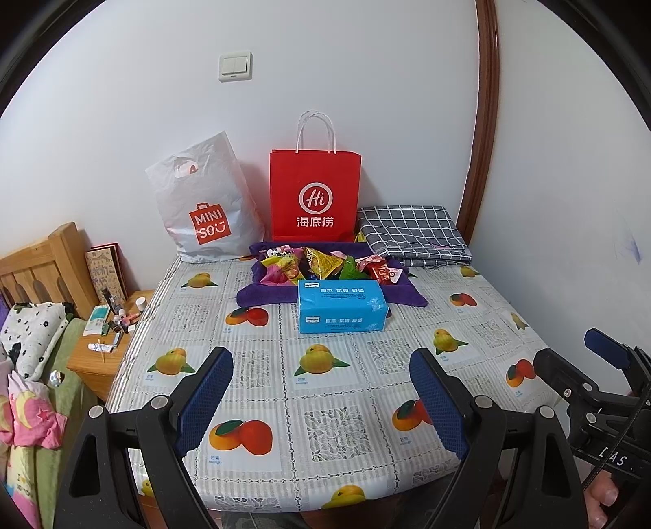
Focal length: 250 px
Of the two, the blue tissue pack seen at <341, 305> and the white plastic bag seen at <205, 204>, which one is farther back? The white plastic bag.
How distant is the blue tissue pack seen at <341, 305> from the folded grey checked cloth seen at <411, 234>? 415 millimetres.
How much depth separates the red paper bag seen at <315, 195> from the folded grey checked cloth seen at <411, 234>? 104 millimetres.
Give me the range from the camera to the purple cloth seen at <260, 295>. 482 millimetres.
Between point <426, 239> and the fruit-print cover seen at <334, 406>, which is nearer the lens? The fruit-print cover seen at <334, 406>.
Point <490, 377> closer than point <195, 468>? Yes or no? No.
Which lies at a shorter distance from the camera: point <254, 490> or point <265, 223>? Point <254, 490>.
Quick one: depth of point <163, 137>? 514 millimetres.
